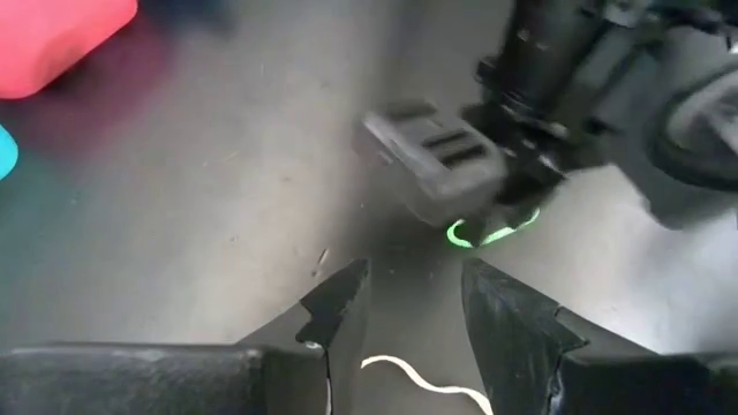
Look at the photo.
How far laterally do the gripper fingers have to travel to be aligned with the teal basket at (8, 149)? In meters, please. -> left 0.210m
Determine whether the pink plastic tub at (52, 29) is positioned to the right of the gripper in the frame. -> no
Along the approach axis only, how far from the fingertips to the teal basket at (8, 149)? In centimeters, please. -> 10.5cm
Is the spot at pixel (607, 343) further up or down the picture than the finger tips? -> down
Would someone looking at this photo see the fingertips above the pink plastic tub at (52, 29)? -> no
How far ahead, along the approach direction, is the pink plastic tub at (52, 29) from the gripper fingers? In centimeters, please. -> 13.8cm
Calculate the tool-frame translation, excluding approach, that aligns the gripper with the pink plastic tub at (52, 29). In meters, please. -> left 0.194m and up 0.081m
